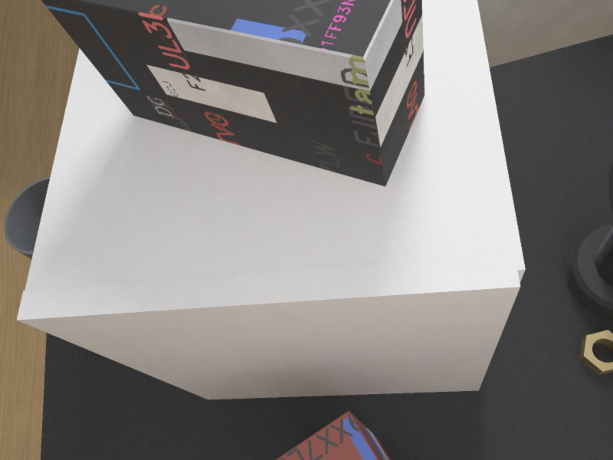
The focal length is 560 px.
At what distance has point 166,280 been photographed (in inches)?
11.48

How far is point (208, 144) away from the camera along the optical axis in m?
0.324

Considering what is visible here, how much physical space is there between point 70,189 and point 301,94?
0.548 feet

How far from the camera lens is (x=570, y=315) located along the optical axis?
51.4cm

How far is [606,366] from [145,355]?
14.85 inches

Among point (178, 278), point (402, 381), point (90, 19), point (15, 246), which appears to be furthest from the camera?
point (15, 246)

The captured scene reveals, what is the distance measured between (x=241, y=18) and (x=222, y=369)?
10.71 inches

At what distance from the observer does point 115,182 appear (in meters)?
0.327

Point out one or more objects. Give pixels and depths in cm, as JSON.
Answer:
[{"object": "nut", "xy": [588, 353], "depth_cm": 48.2}]

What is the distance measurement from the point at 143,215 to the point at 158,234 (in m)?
0.016

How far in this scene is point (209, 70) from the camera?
0.257 meters

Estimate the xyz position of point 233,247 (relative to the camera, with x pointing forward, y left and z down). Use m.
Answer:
(0.292, 0.038, 0.009)

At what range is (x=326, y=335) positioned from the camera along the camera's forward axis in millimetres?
329

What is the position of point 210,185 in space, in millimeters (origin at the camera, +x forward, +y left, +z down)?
(311, 53, -24)

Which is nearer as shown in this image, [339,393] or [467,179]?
[467,179]

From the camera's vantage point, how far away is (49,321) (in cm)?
30.3

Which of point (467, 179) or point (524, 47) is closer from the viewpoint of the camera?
point (467, 179)

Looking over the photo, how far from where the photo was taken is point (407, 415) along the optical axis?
507 millimetres
